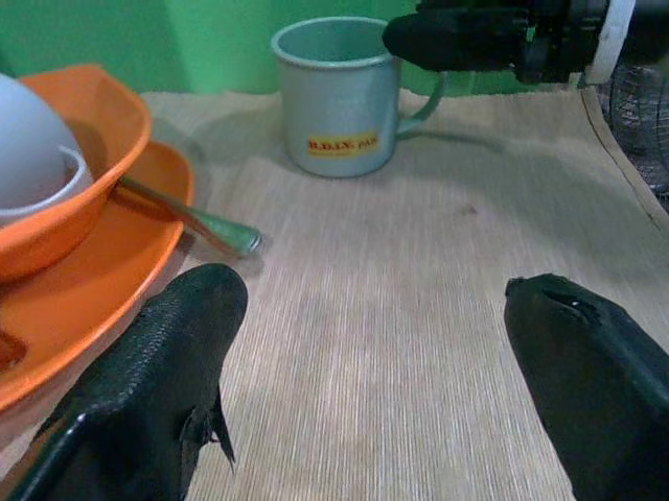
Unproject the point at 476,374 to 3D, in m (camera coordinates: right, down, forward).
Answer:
(0.059, 0.054, 0.182)

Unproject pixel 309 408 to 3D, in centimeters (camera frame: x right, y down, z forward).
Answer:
(-1.2, 6.6, 17.5)

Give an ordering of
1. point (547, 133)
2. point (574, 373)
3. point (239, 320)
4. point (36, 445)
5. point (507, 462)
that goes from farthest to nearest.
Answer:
point (547, 133)
point (507, 462)
point (239, 320)
point (574, 373)
point (36, 445)

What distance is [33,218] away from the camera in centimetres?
15.6

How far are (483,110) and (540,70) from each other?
0.126 m

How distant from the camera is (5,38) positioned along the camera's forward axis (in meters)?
0.368

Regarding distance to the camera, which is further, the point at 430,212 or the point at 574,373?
the point at 430,212

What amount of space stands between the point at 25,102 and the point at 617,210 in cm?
33.3

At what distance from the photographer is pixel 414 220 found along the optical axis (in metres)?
0.252

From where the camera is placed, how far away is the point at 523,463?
0.512 feet

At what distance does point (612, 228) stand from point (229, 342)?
9.27 inches

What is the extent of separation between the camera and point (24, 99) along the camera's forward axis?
0.710ft

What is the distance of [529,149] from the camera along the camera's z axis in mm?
298

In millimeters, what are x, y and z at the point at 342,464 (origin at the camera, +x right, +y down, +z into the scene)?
(2, 81, 159)

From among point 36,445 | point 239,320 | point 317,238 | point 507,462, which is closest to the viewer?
point 36,445

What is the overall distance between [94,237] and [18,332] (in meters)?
0.063

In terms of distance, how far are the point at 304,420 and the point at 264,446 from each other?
1.8cm

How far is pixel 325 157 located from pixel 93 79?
157 mm

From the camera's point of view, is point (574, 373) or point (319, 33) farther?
point (319, 33)

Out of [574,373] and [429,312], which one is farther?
[429,312]

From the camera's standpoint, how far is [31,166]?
20.8 cm

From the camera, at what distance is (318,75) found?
233 mm

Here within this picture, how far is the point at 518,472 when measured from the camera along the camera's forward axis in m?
0.154
